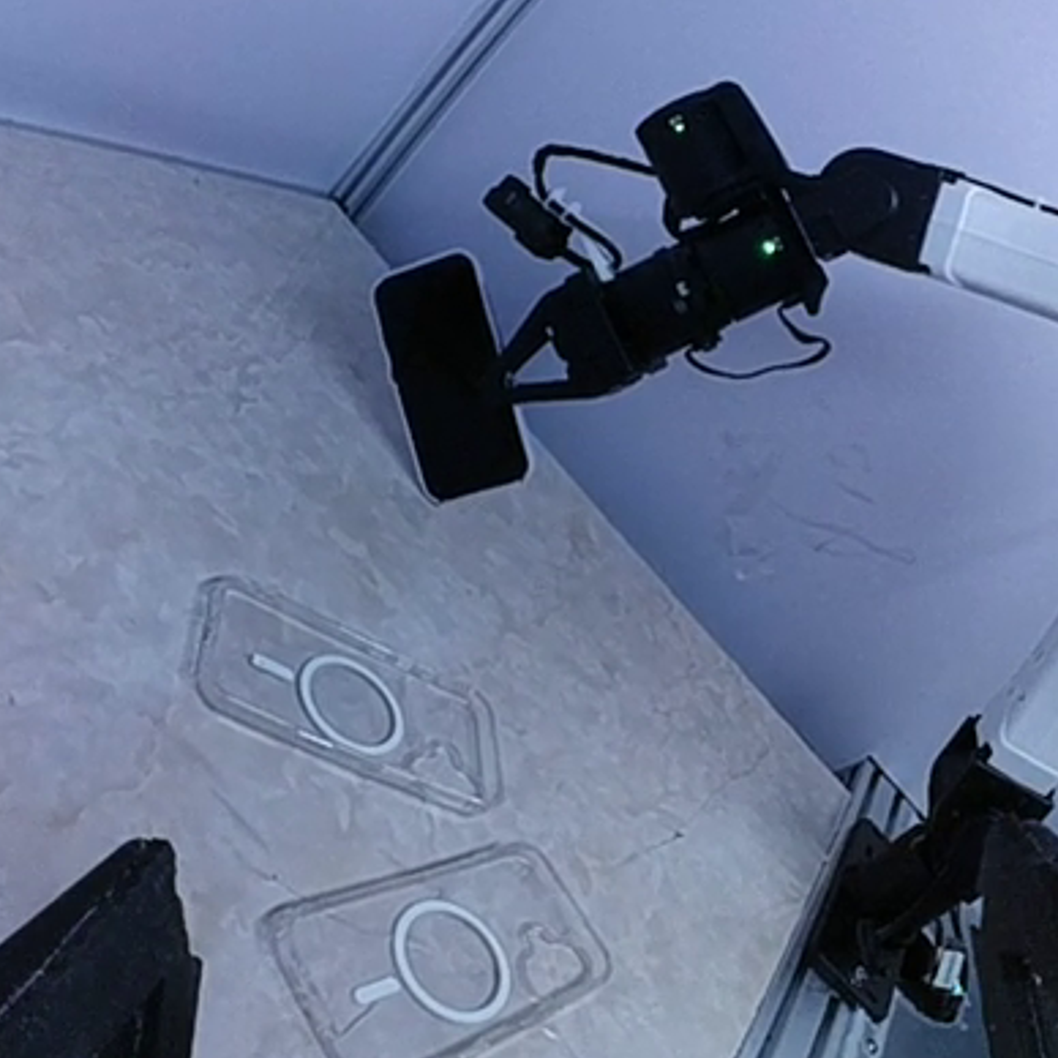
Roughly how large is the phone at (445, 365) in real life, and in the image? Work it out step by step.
Physical span ≈ 14.3 cm
Opposite edges: (418, 266), (480, 489)
Span in the image = √((480 − 418)² + (489 − 266)²) = 231 px
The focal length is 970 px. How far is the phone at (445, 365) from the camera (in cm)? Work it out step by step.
Depth = focal length × physical span ÷ span in the image = 970 × 14.3 ÷ 231 = 60.0 cm
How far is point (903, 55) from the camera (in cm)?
75.0
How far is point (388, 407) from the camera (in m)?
0.662
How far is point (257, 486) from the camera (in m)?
0.487
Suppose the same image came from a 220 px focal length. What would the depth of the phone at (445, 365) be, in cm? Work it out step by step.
Depth = focal length × physical span ÷ span in the image = 220 × 14.3 ÷ 231 = 13.6 cm
